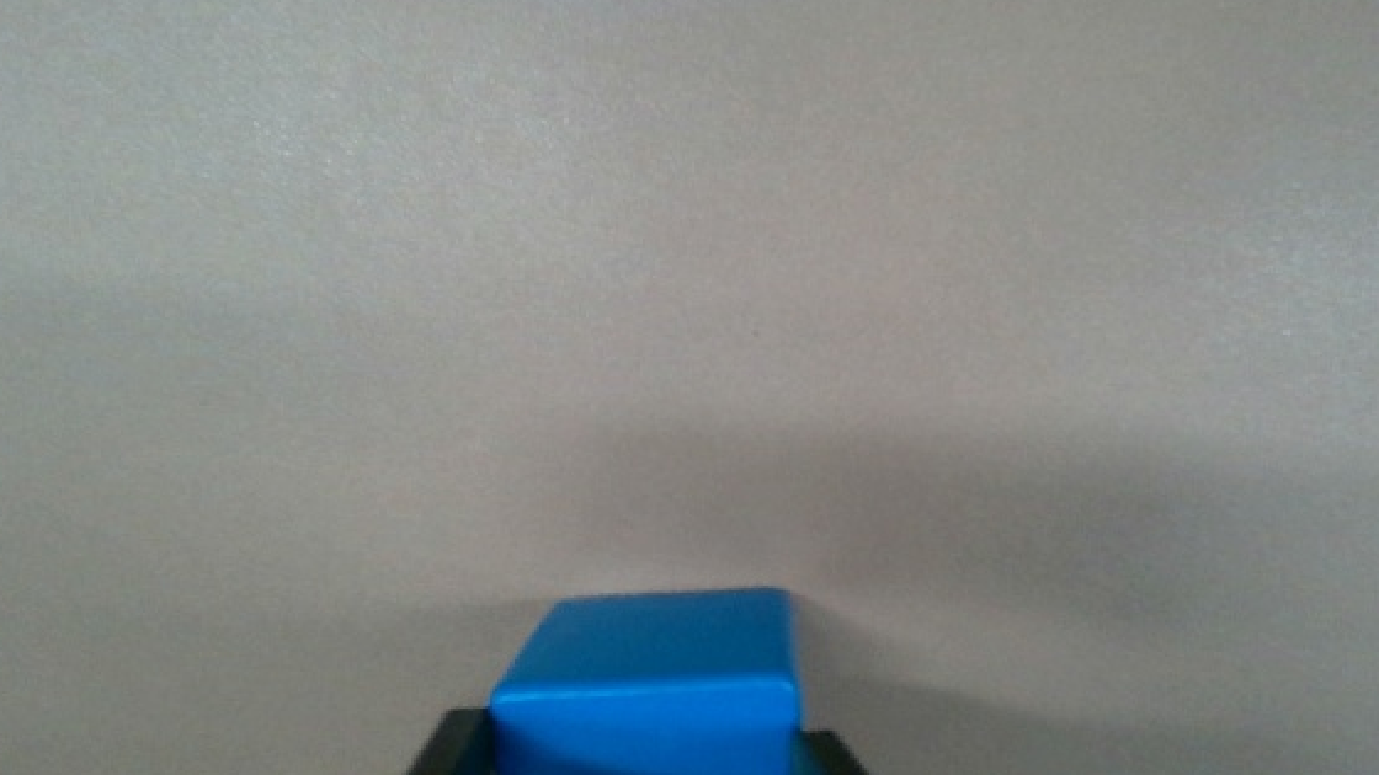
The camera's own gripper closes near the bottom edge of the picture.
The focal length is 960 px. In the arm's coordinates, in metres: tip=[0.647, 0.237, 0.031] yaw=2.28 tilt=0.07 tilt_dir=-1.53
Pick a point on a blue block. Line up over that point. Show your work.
Blue block: at (651, 751)
Spot straight below the gripper: (655, 766)
Gap right in the picture ≈ 0.001 m
Gap up in the picture ≈ 0.009 m
Picture right, in the arm's axes = (cos(yaw), sin(yaw)) = (cos(2.28), sin(2.28)) = (-0.651, 0.759)
Picture up, in the arm's axes = (-sin(yaw), cos(yaw)) = (-0.759, -0.651)
Move = gap right * picture right + gap up * picture up = 0.001 * (-0.651, 0.759) + 0.009 * (-0.759, -0.651) = (-0.007, -0.005) m
Goal = tip + move = (0.647, 0.237) + (-0.007, -0.005) = (0.640, 0.232) m
Length of the move = sqrt((-0.007)^2 + (-0.005)^2) = 0.009 m
Lined up to begin with (within 0.02 m)? 0.009 < 0.02, so yes
